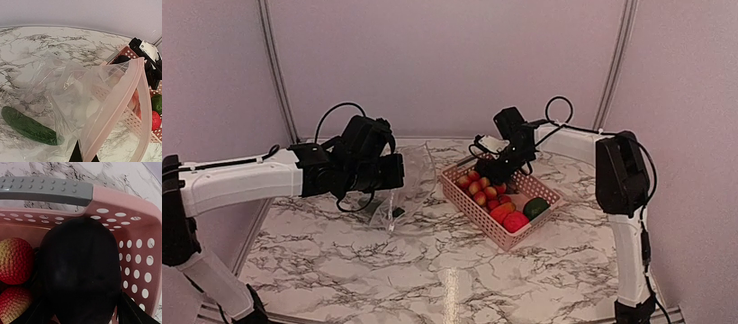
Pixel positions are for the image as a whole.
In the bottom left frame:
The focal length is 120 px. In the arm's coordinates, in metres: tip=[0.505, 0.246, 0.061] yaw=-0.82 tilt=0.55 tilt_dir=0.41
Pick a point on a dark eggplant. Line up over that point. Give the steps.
Dark eggplant: pixel (79, 270)
Where the gripper would land: (81, 301)
Gap right in the picture ≈ -0.006 m
Gap up in the picture ≈ 0.033 m
Picture right, in the arm's axes = (cos(yaw), sin(yaw)) = (cos(-0.82), sin(-0.82)) = (0.682, -0.731)
Picture up, in the arm's axes = (-sin(yaw), cos(yaw)) = (0.731, 0.682)
Move = gap right × picture right + gap up × picture up = -0.006 × (0.682, -0.731) + 0.033 × (0.731, 0.682) = (0.020, 0.027) m
New position = tip + move = (0.505, 0.246) + (0.020, 0.027) = (0.525, 0.273) m
Length of the move = √(0.020² + 0.027²) = 0.034 m
Lined up already (within 0.02 m)? 0.034 ≥ 0.02, so no
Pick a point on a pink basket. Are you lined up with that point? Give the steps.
Pink basket: pixel (144, 229)
Where the gripper would land: (81, 301)
Gap right in the picture ≈ 0.056 m
Gap up in the picture ≈ 0.063 m
Picture right, in the arm's axes = (cos(yaw), sin(yaw)) = (cos(-0.82), sin(-0.82)) = (0.682, -0.731)
Picture up, in the arm's axes = (-sin(yaw), cos(yaw)) = (0.731, 0.682)
Move = gap right × picture right + gap up × picture up = 0.056 × (0.682, -0.731) + 0.063 × (0.731, 0.682) = (0.084, 0.002) m
New position = tip + move = (0.505, 0.246) + (0.084, 0.002) = (0.589, 0.248) m
Length of the move = √(0.084² + 0.002²) = 0.084 m
Lined up (within 0.02 m)? 0.084 ≥ 0.02, so no
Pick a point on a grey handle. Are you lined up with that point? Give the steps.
Grey handle: pixel (35, 190)
Where the gripper would land: (81, 301)
Gap right in the picture ≈ -0.032 m
Gap up in the picture ≈ 0.078 m
Picture right, in the arm's axes = (cos(yaw), sin(yaw)) = (cos(-0.82), sin(-0.82)) = (0.682, -0.731)
Picture up, in the arm's axes = (-sin(yaw), cos(yaw)) = (0.731, 0.682)
Move = gap right × picture right + gap up × picture up = -0.032 × (0.682, -0.731) + 0.078 × (0.731, 0.682) = (0.035, 0.077) m
New position = tip + move = (0.505, 0.246) + (0.035, 0.077) = (0.540, 0.323) m
Length of the move = √(0.035² + 0.077²) = 0.085 m
Lined up (within 0.02 m)? 0.085 ≥ 0.02, so no
